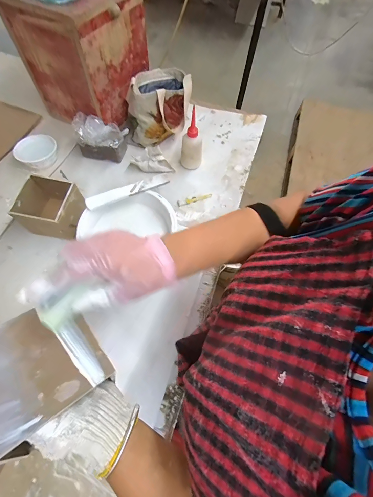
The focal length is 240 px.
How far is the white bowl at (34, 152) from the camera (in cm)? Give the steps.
Edge pixels: (11, 152), (57, 152)
Actual span across the view ≈ 13.2 cm
Span in the image = 57 - 11 = 46 px
Depth = focal length * actual span / span in the image = 240 * 13.2 / 46 = 68.9 cm
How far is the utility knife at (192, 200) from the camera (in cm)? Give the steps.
Edge pixels: (177, 204), (212, 195)
Actual span across the view ≈ 10.2 cm
Span in the image = sqrt((212 - 177)^2 + (204 - 195)^2) = 36 px
Depth = focal length * actual span / span in the image = 240 * 10.2 / 36 = 68.0 cm
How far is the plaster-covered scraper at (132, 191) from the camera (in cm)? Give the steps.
Edge pixels: (85, 205), (167, 177)
Actual span across the view ≈ 20.9 cm
Span in the image = sqrt((167 - 85)^2 + (205 - 177)^2) = 87 px
Depth = focal length * actual span / span in the image = 240 * 20.9 / 87 = 57.7 cm
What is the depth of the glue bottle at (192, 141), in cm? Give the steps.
Edge pixels: (194, 105), (187, 169)
Actual span across the view ≈ 18.3 cm
Span in the image = sqrt((194 - 187)^2 + (169 - 105)^2) = 64 px
Depth = focal length * actual span / span in the image = 240 * 18.3 / 64 = 68.6 cm
